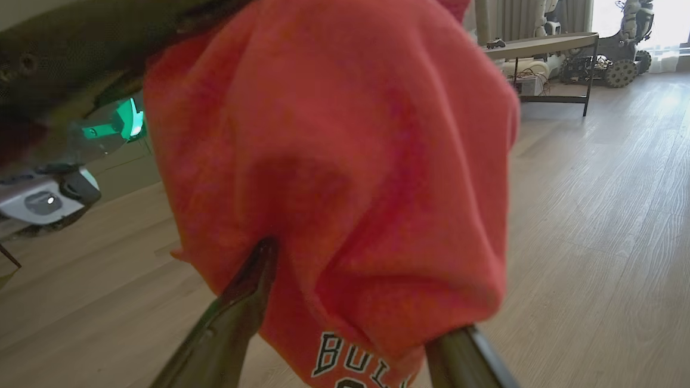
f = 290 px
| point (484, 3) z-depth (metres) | 2.46 |
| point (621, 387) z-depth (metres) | 0.52 |
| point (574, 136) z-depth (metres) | 1.61 |
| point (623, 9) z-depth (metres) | 2.33 |
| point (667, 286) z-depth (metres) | 0.69 |
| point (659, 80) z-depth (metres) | 2.36 |
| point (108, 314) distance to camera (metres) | 0.99 |
